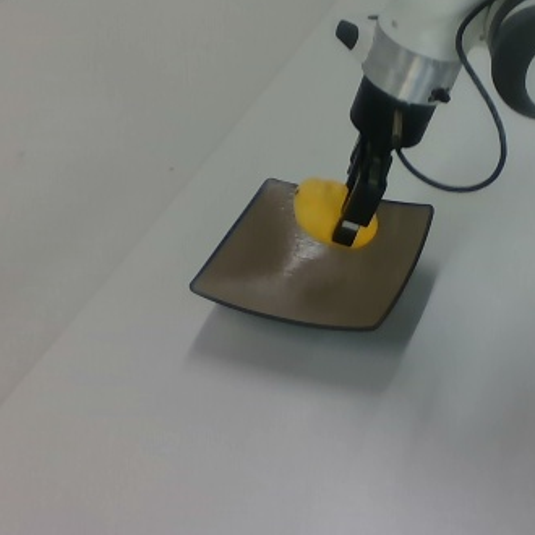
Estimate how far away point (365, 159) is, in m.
0.93
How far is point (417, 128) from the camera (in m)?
0.91
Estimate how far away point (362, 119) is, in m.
0.91
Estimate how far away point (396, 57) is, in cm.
86.1
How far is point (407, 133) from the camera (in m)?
0.91
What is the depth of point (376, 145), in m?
0.92
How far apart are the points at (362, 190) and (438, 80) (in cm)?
12.4
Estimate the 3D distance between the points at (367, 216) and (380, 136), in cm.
7.8
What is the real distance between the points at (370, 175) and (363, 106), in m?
0.06
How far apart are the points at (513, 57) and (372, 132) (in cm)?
17.8
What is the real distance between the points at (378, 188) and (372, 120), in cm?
6.3
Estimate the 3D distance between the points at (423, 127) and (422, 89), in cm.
5.4
